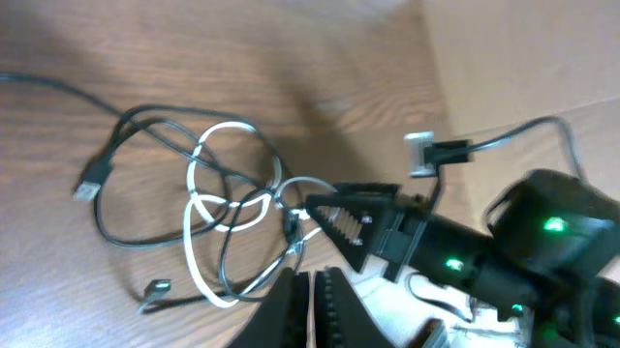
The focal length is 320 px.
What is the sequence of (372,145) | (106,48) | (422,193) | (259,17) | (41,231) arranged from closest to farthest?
(41,231) → (106,48) → (259,17) → (372,145) → (422,193)

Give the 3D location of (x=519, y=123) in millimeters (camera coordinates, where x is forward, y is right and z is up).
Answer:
(760, 505, 126)

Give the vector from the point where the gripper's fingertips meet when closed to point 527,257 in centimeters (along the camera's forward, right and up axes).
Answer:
(12.3, 15.2, -2.5)

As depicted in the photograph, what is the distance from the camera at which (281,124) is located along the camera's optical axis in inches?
16.16

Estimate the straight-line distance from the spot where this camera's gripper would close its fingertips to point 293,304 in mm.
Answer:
20

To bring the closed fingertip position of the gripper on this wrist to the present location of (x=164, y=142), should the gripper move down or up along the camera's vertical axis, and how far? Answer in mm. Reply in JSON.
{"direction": "up", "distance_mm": 64}

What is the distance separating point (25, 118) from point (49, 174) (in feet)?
0.143

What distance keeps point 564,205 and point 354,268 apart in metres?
0.152

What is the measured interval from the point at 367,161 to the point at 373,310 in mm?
239

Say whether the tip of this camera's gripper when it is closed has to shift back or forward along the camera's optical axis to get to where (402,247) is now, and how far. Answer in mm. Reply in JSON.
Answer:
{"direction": "forward", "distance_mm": 160}

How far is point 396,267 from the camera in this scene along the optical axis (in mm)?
257

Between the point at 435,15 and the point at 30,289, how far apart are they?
37.80 inches

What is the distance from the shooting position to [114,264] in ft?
0.829

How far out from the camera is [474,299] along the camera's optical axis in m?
0.284

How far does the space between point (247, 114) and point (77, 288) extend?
233 millimetres

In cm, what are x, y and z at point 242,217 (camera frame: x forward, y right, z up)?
(34.5, -7.7, -4.6)

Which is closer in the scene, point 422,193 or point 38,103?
point 38,103

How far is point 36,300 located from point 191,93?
214 millimetres

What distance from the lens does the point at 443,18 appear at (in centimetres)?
82.8

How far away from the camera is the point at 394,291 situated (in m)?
0.534

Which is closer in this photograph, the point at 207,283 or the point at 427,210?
the point at 427,210

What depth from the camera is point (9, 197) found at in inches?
8.46

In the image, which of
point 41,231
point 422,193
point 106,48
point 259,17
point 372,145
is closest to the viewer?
point 41,231

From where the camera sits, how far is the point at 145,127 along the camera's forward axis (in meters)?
0.287

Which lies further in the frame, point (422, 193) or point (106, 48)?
point (422, 193)

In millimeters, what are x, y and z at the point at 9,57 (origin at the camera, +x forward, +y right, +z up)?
(227, -220, 85)

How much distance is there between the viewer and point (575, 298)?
218 millimetres
